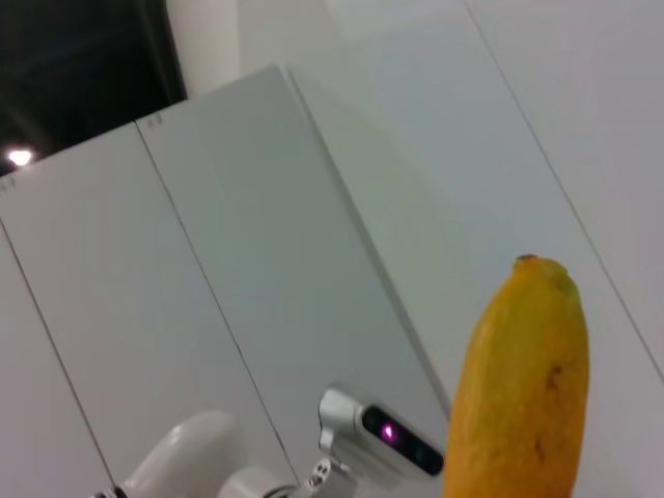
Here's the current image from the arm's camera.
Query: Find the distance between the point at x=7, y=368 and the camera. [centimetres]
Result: approx. 129.4 cm
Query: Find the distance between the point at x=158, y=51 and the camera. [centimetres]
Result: approx. 276.9 cm
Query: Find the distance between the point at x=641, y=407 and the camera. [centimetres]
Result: approx. 63.1 cm
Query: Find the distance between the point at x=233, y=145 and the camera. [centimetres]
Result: approx. 132.6 cm
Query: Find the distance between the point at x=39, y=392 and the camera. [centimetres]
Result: approx. 129.2 cm
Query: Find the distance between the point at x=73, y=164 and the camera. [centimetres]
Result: approx. 132.9 cm
